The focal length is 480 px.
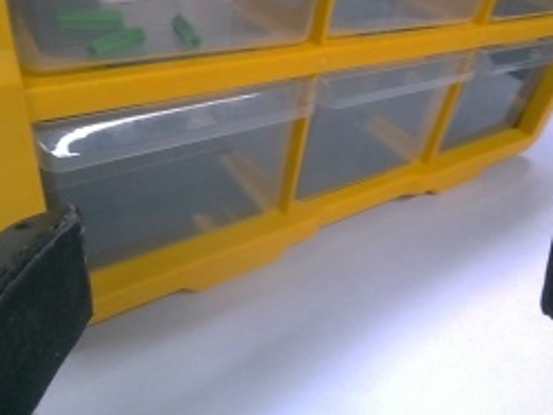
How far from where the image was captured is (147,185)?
0.210m

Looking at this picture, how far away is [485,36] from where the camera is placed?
275 mm

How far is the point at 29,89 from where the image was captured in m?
0.142

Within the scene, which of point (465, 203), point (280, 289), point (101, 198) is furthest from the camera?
point (465, 203)

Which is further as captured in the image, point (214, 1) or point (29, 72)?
point (214, 1)

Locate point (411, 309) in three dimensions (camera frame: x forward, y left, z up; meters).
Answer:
(0.260, -0.072, -0.054)

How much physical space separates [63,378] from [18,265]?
0.153 metres

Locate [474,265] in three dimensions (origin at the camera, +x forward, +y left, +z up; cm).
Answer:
(29.5, -12.0, -3.5)

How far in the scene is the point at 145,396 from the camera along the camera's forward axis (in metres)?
0.201

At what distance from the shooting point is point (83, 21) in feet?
0.480

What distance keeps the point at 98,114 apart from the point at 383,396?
168mm

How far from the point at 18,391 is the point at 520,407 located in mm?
226

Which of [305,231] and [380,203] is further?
[380,203]

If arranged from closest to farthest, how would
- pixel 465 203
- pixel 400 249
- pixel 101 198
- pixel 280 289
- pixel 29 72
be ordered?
pixel 29 72 < pixel 101 198 < pixel 280 289 < pixel 400 249 < pixel 465 203

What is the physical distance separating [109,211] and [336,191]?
0.138m

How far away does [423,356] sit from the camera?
23.8 cm

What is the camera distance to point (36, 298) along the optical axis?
7.4cm

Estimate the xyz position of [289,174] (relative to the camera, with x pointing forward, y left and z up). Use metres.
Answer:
(0.252, -0.007, 0.017)

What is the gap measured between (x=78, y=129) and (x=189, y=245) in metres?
0.096

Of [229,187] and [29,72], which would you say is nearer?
[29,72]

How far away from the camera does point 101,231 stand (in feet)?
0.690

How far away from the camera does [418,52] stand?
247mm

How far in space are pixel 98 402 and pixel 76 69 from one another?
131mm
